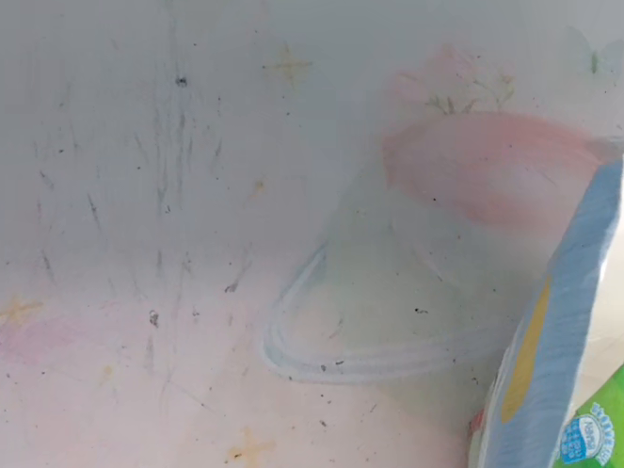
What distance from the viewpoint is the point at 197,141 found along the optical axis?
16.77 inches

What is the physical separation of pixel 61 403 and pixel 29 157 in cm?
13.1

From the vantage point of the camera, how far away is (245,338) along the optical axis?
1.237 feet

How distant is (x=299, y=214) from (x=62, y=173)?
12.5 centimetres

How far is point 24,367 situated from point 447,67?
0.940 ft

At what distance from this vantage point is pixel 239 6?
0.460 m

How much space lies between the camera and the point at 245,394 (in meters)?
0.365

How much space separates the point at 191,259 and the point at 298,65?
0.131 metres

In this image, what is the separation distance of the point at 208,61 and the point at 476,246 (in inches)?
7.40

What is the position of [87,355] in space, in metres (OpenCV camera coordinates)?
(-0.112, 0.064, 0.384)

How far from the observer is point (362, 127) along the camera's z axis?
1.377 ft

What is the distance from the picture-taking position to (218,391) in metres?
0.367

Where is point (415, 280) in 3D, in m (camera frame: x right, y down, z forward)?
(0.059, 0.025, 0.378)

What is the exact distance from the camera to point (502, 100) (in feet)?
1.373

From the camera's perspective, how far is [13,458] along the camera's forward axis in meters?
0.368

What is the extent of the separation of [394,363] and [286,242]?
90 mm

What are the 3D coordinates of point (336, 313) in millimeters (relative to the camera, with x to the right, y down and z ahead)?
(14, 42, 376)

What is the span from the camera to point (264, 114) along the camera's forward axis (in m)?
0.429
